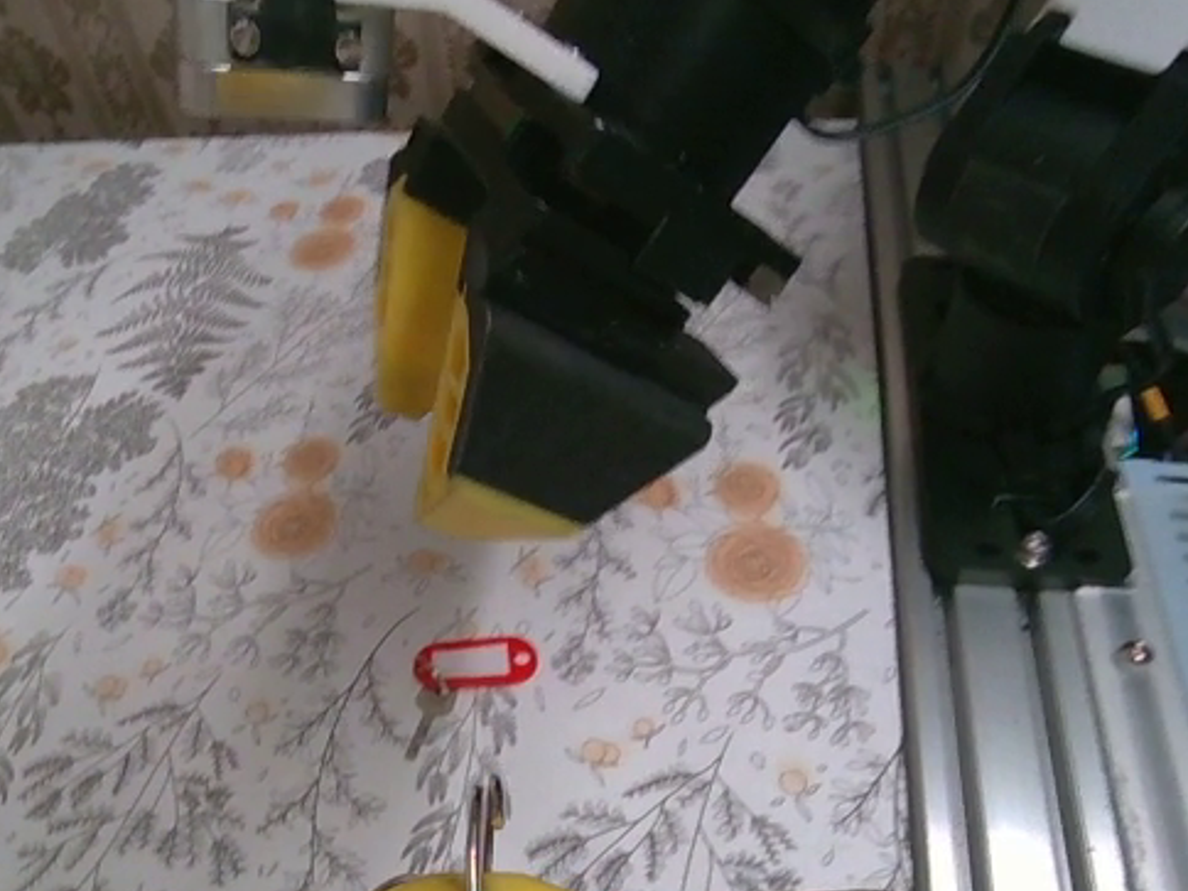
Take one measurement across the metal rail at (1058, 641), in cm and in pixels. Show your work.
Real size ≈ 9.5 cm
Opposite edges: (901, 653), (1173, 634)
Apparent size = √((1173 − 901)² + (653 − 634)²) = 273 px
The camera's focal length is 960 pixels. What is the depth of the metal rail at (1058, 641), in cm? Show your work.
Depth = focal length × real size / apparent size = 960 × 9.5 / 273 = 33.4 cm
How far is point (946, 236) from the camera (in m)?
0.34
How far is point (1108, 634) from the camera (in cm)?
34.8
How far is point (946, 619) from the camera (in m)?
0.37
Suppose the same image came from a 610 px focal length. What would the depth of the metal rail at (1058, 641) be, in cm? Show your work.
Depth = focal length × real size / apparent size = 610 × 9.5 / 273 = 21.2 cm
